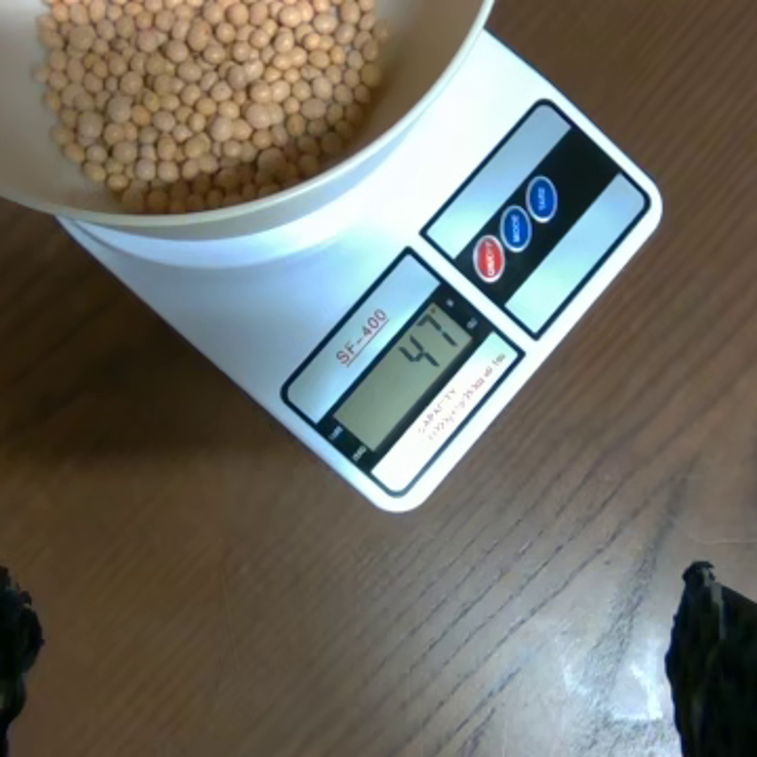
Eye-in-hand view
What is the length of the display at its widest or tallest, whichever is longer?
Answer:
52 mm.
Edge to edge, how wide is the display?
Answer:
It's about 18 mm across.
